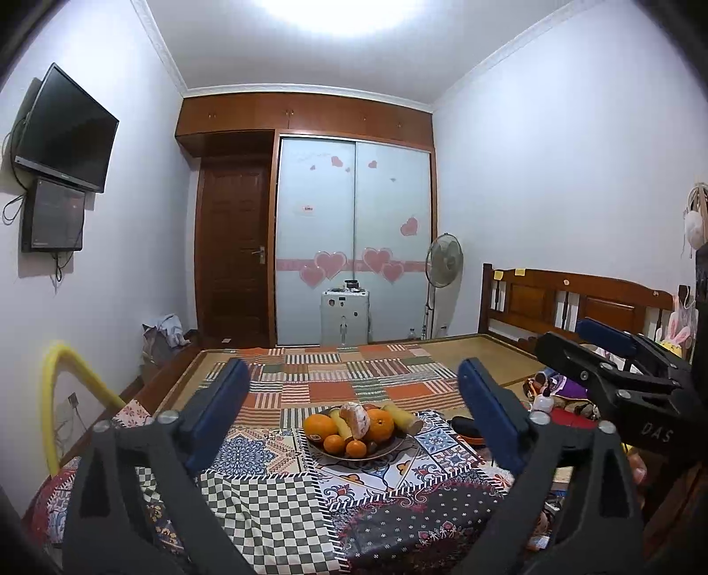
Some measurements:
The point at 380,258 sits 245 centimetres from the camera.
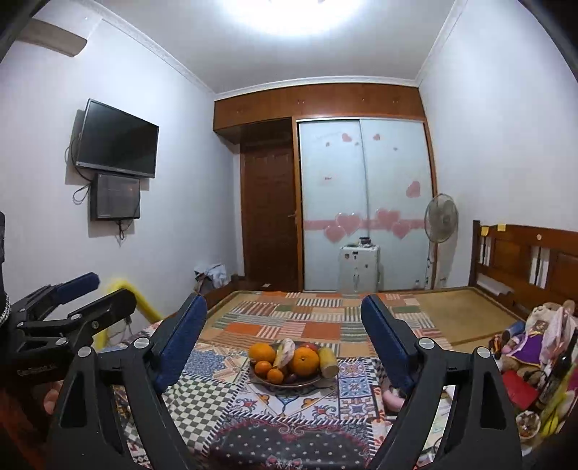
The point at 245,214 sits 314 centimetres from the camera.
